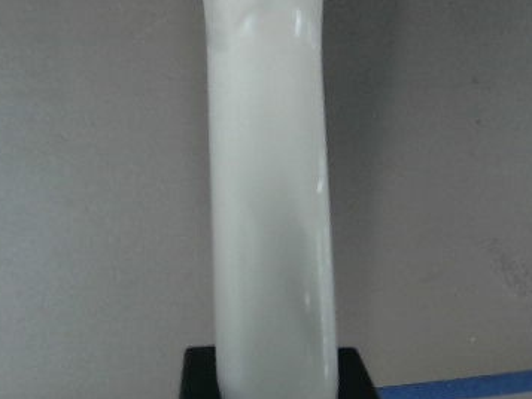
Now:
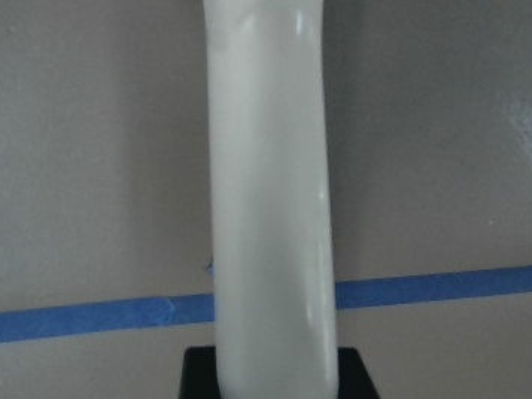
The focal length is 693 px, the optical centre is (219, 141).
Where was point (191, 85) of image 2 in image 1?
hidden
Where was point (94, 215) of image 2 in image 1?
[150, 342]
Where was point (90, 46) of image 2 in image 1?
[147, 214]
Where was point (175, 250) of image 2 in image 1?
hidden
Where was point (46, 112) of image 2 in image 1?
[113, 265]
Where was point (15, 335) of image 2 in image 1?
out of view
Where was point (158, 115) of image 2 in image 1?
[200, 263]
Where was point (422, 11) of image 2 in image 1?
[408, 174]
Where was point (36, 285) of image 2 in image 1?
[105, 398]
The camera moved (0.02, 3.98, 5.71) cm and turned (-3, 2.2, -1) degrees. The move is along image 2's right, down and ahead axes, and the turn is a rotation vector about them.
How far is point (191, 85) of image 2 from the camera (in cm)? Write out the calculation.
Same point in image 1: hidden, so can't triangulate
Depth by eye ≈ 20.4 cm
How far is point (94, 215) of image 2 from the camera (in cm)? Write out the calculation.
Same point in image 1: (150, 342)
Lens distortion: small
Without the rotation = (150, 342) rotated by (3, -2.2, 1) degrees = (121, 303)
Shift in y = 303 − 215 = 88 px
Pixels from centre = 303 − 141 = 162 px
Depth = (focal length × move down − pixels from centre × move ahead) / shift = (693 × 3.98 − 162 × 5.71) / 88 = (2758.14 − 925.02) / 88 = 1833.12 / 88 = 20.8 cm
